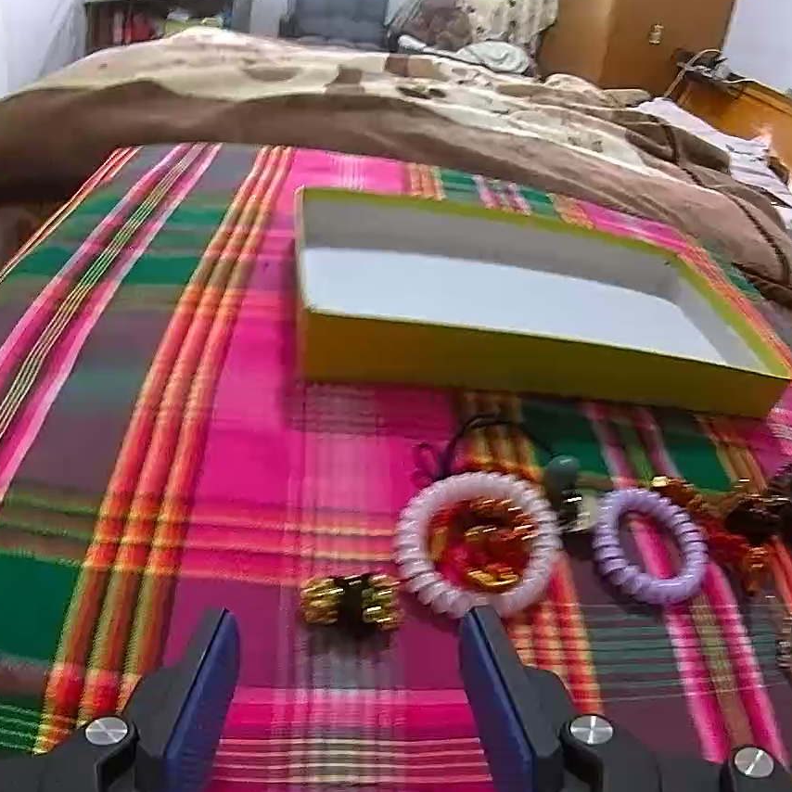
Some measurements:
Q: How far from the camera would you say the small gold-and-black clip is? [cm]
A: 15.9 centimeters
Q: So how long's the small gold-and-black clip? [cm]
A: 2.8 centimeters
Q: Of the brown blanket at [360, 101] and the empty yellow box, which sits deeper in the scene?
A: the brown blanket
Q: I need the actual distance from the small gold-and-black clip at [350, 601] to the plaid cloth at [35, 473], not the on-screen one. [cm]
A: 12.0 centimeters
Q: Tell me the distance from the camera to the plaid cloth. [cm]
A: 18.1 centimeters
